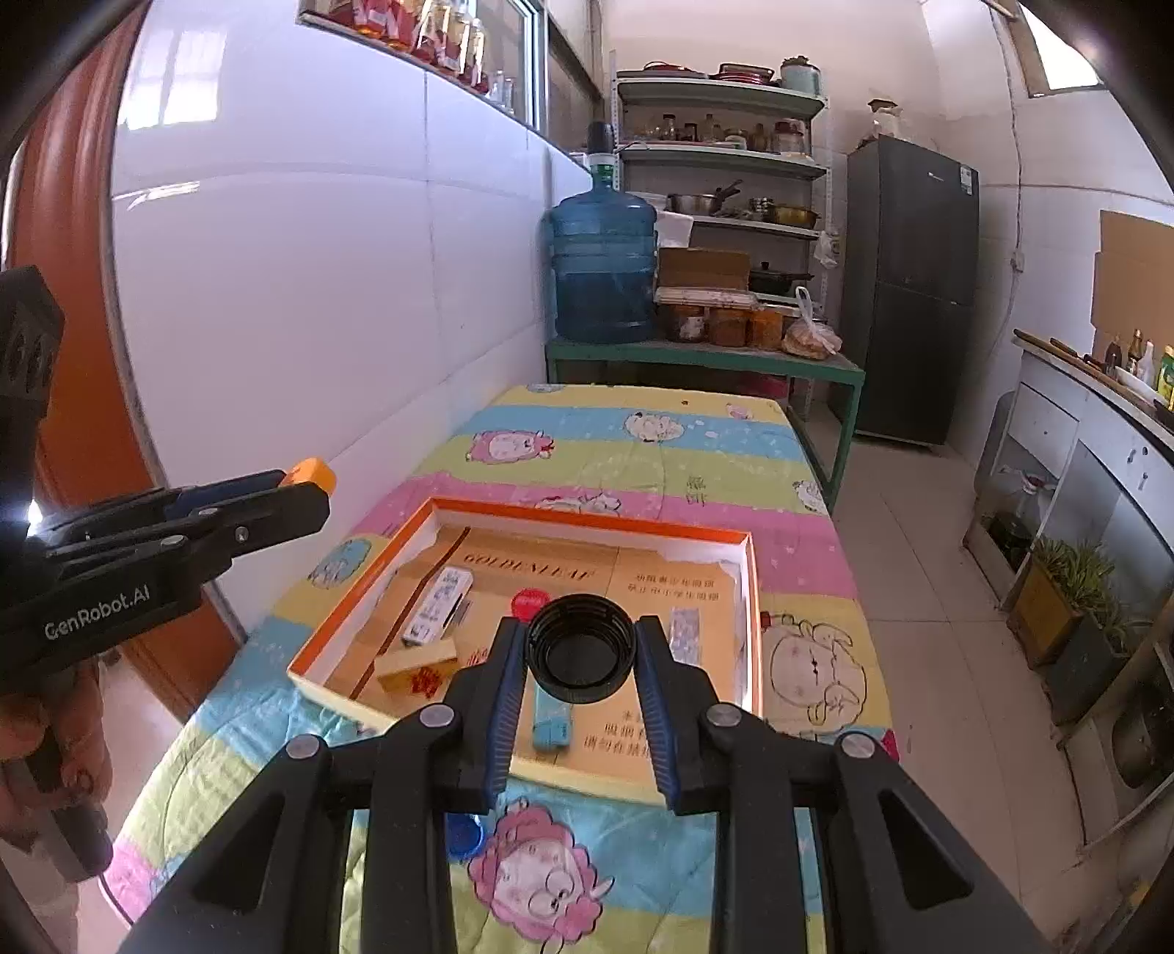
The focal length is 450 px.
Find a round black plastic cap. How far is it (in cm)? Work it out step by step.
Position in the image: (580, 641)
Opposite edges: (581, 594), (581, 704)
Apparent size = 704 - 594 = 110 px
Physical size ≈ 3.1 cm
Depth = focal length × physical size / apparent size = 450 × 3.1 / 110 = 12.7 cm
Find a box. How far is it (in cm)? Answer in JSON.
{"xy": [523, 555], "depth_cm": 39.5}
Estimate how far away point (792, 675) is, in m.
0.277
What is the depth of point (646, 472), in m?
0.521
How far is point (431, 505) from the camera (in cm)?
42.0
